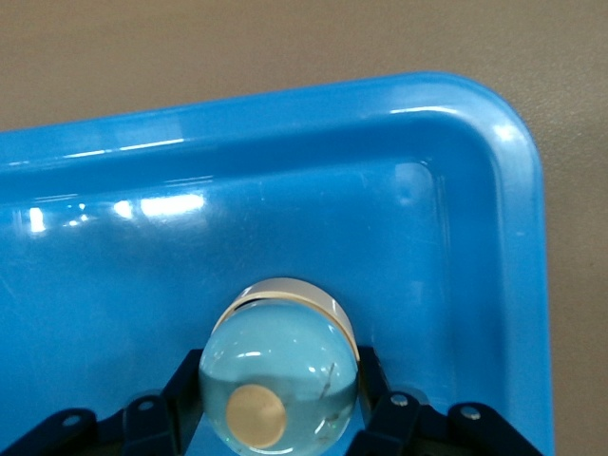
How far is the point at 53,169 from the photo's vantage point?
0.13 meters

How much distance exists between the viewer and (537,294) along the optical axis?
115 millimetres

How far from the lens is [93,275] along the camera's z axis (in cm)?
16.4

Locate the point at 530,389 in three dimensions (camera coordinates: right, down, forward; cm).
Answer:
(7.4, 5.3, 11.9)

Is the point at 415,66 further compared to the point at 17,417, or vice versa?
the point at 17,417

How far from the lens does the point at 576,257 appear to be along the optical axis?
0.468 feet

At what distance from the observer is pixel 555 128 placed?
0.14 m

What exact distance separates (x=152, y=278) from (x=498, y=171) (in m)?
0.14

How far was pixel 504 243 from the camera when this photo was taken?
0.11 meters

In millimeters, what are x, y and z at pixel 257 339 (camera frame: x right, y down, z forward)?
(-16, 37, 123)

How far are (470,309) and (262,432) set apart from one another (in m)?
0.08

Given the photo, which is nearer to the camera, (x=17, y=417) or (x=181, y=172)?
(x=181, y=172)

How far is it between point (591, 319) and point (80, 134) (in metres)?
0.20

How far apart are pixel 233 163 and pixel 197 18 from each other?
65 mm

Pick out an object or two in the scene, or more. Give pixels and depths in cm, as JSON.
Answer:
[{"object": "bell", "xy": [280, 385], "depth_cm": 11.8}]

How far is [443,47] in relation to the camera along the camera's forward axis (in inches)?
5.47

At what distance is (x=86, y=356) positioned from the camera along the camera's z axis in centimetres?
16.9

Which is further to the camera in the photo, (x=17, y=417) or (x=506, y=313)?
(x=17, y=417)
